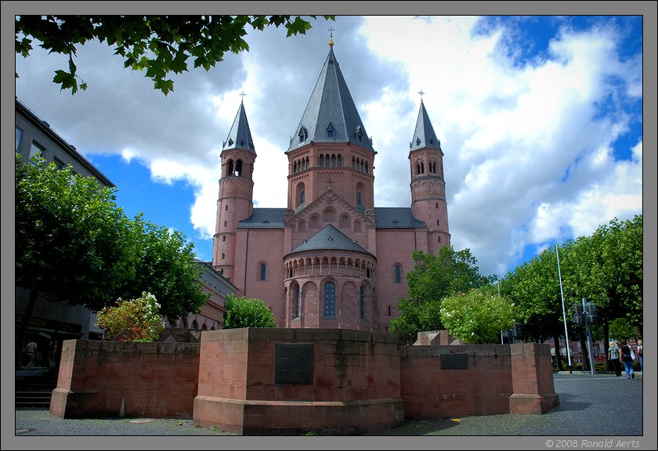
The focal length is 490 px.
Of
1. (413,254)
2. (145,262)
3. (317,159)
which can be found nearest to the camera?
(145,262)

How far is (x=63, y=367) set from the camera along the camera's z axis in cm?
1405

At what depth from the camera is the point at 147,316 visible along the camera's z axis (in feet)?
52.1

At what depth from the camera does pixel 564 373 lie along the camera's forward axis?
3278 cm

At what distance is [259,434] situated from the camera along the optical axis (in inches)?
412

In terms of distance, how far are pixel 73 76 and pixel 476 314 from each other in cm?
2063

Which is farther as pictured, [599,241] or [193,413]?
[599,241]

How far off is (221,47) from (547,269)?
44.3m

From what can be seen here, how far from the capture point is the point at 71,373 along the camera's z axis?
13.2 m

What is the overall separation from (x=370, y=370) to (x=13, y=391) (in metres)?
7.23

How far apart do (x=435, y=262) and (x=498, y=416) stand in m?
41.8

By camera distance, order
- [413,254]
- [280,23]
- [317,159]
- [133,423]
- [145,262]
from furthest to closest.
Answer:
[317,159], [413,254], [145,262], [133,423], [280,23]

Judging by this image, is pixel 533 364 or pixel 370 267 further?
pixel 370 267

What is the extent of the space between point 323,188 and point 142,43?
6219 centimetres

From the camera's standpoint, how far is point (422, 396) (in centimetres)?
1398

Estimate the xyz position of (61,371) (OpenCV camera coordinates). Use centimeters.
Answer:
(-771, 421, 1422)

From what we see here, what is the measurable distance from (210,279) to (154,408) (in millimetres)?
38186

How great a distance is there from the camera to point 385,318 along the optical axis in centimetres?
6419

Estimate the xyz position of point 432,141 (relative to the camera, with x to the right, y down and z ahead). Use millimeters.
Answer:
(15542, -12706, 74438)

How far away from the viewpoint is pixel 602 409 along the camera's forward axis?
42.7 feet

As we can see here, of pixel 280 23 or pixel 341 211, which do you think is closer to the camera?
pixel 280 23

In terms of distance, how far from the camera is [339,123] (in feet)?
238

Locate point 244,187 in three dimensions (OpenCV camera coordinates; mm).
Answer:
(-12407, -5597, 72688)
